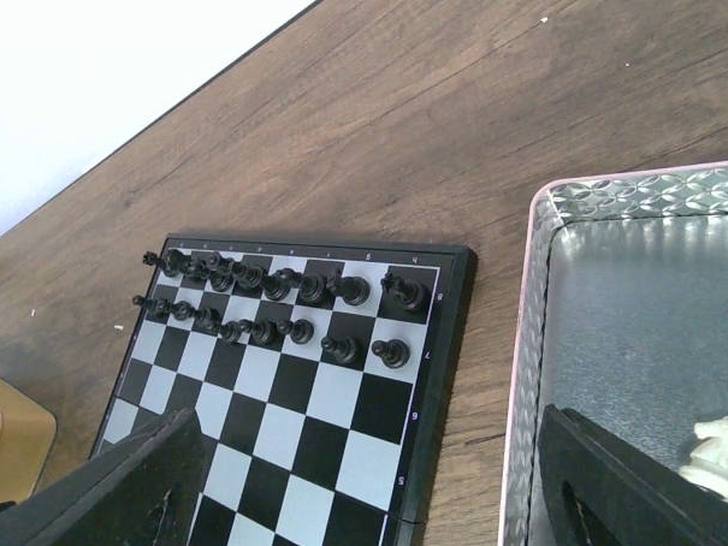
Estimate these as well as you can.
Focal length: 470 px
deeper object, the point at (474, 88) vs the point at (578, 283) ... the point at (474, 88)
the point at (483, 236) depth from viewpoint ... 10.6 inches
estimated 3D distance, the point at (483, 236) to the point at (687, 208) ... 3.9 inches
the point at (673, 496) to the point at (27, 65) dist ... 24.5 inches
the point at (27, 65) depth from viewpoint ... 18.8 inches
